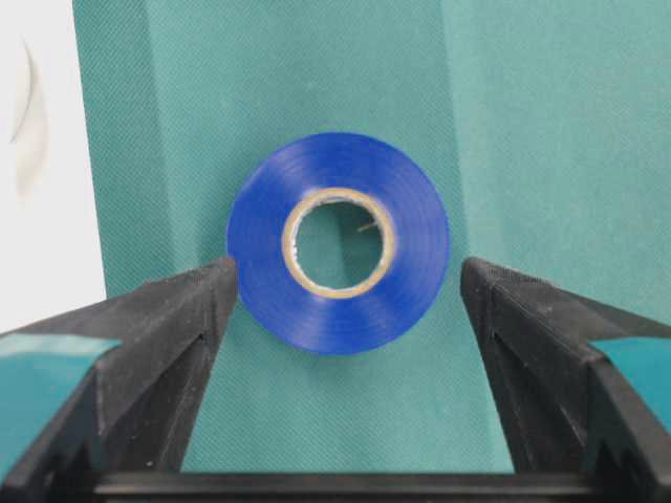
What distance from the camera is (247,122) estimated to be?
0.798 feet

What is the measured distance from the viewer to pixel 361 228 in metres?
0.240

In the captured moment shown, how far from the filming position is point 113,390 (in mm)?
106

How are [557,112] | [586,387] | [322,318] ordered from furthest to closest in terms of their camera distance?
[557,112] > [322,318] > [586,387]

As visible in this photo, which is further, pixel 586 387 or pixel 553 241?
pixel 553 241

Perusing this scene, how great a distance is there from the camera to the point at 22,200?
0.240 metres

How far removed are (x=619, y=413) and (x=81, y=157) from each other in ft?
0.673

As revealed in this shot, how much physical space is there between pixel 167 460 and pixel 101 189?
138mm

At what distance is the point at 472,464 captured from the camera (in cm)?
23.5

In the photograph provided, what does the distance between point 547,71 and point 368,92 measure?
0.066 meters

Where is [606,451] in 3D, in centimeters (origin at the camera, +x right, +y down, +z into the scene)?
(3.7, 2.7, 8.9)

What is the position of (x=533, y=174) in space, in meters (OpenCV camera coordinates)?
(0.075, -0.026, 0.241)

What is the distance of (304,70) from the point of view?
244mm

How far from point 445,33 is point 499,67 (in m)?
0.024

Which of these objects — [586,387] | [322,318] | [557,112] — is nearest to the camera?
[586,387]

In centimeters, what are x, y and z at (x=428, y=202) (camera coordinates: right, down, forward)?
(3.4, -1.5, 22.3)

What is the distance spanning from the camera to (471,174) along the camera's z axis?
0.242 metres

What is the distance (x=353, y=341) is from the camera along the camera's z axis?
0.221 m

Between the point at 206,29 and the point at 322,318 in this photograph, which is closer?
the point at 322,318

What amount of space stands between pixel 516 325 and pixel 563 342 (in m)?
0.023

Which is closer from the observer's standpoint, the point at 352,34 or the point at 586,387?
the point at 586,387

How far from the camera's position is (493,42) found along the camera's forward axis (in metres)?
0.244

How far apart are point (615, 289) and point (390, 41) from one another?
0.121m
